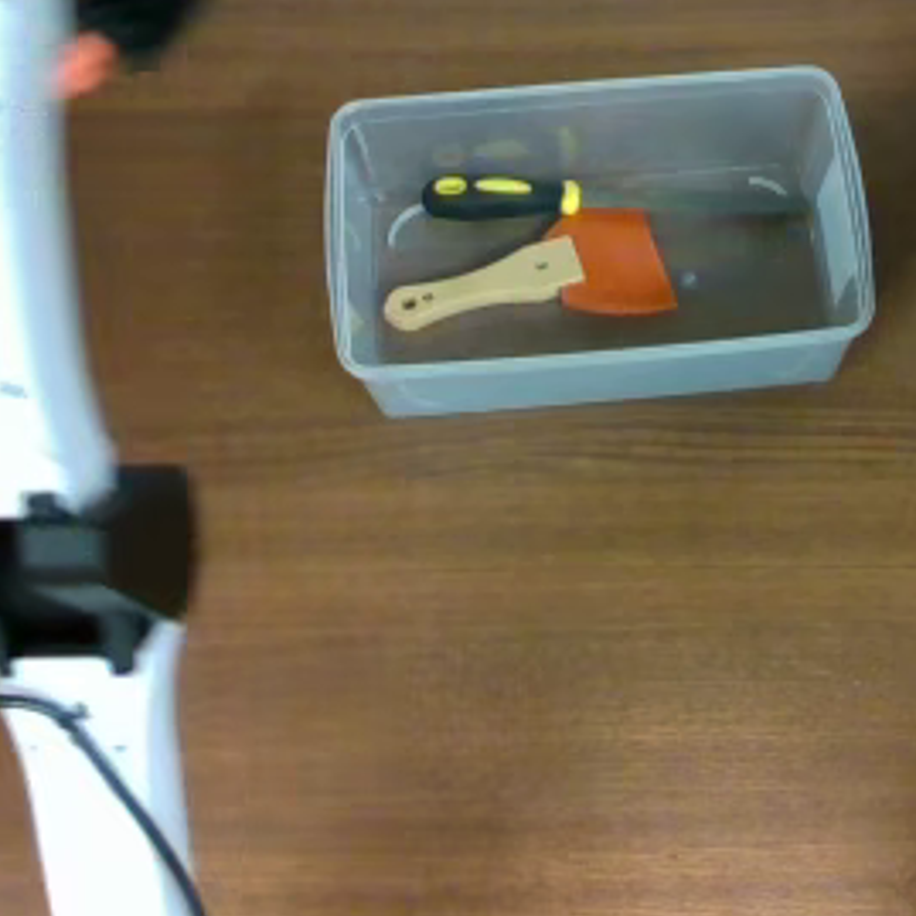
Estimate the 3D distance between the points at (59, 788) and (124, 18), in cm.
32.3
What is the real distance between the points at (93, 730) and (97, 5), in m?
0.305
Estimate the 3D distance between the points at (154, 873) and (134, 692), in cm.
9.0
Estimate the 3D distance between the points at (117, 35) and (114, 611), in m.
0.253
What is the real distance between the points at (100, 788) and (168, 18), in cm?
32.4
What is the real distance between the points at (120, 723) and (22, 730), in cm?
3.9
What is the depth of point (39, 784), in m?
0.620
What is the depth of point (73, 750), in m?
0.613
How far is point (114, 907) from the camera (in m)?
0.640
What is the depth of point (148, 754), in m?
0.641
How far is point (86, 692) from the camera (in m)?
0.603
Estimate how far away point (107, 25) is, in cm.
67.2
